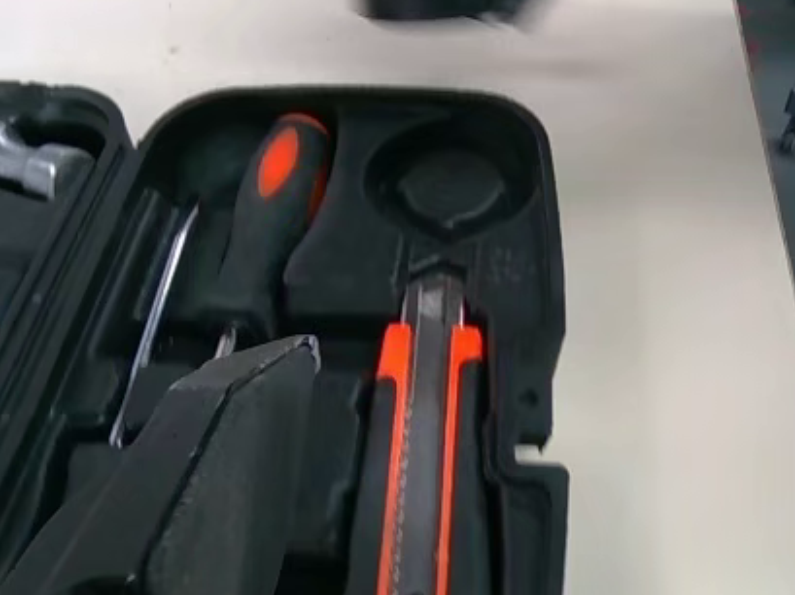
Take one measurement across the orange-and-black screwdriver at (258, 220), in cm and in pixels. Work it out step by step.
Physical size ≈ 2.3 cm
Opposite edges: (234, 212), (301, 236)
Size in pixels = √((301 − 234)² + (236 − 212)²) = 71 px
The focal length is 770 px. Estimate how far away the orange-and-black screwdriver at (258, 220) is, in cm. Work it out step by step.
Depth = focal length × physical size ÷ size in pixels = 770 × 2.3 ÷ 71 = 24.9 cm
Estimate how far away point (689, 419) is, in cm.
22.4
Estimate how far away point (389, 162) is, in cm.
26.3
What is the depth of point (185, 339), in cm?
22.8
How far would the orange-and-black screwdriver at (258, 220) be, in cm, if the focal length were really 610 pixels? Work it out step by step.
Depth = focal length × physical size ÷ size in pixels = 610 × 2.3 ÷ 71 = 19.8 cm
